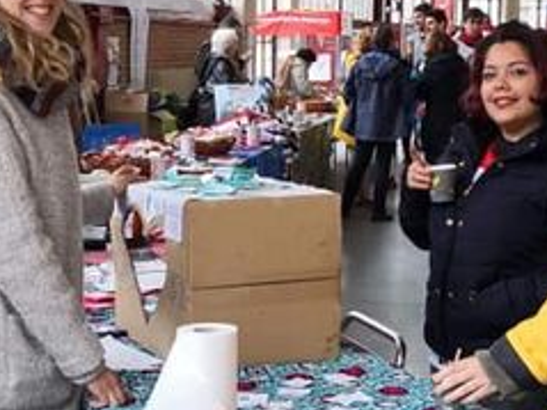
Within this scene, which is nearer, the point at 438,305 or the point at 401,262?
the point at 438,305

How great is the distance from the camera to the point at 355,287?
291 inches

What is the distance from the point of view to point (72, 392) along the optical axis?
2.35m

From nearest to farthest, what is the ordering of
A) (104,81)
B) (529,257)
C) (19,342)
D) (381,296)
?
(19,342)
(529,257)
(381,296)
(104,81)

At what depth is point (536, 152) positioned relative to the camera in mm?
2626

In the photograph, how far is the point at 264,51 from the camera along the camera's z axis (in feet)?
62.9

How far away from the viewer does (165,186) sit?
3015 millimetres

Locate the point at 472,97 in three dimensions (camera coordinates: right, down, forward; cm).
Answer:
(44, -24, 290)

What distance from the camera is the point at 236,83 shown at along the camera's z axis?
11765mm

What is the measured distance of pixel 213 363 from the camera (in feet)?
6.38

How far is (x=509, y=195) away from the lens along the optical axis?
104 inches

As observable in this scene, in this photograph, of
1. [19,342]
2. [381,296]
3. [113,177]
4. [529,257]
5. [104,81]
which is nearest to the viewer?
[19,342]

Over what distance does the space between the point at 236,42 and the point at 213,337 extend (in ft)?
34.3

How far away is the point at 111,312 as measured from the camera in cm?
321

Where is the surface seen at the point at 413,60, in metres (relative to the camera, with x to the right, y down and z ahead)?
(1.45, -1.50, 13.81)

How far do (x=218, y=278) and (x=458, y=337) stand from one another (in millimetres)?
558

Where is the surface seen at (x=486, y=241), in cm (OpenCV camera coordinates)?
(43, 7, 265)

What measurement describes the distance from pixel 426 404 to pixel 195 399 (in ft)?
2.13

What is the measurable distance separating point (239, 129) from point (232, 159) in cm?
153

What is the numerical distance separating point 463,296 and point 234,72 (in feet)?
30.9

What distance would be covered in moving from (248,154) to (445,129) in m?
2.13

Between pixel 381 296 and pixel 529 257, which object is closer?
pixel 529 257

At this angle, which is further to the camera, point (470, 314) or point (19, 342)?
point (470, 314)
